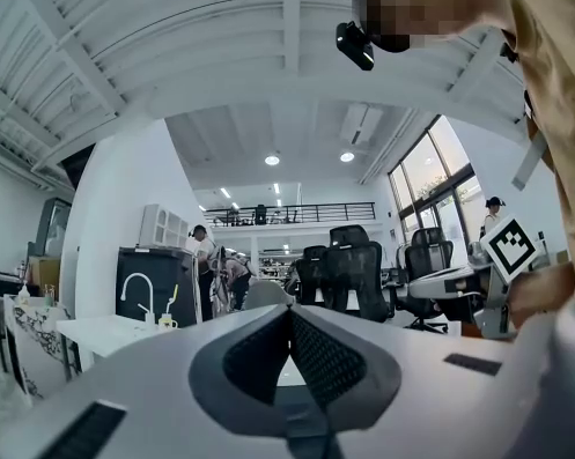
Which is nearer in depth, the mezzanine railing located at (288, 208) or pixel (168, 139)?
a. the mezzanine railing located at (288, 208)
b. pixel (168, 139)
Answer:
b.
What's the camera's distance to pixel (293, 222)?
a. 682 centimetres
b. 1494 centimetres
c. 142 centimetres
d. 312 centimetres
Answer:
a.
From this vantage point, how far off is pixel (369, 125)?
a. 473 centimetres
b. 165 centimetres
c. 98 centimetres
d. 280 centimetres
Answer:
a.
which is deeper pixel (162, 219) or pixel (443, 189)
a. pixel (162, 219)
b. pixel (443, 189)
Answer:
b.
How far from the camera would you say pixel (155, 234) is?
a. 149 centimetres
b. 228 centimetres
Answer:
b.
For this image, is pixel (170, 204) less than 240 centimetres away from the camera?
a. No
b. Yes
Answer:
a.
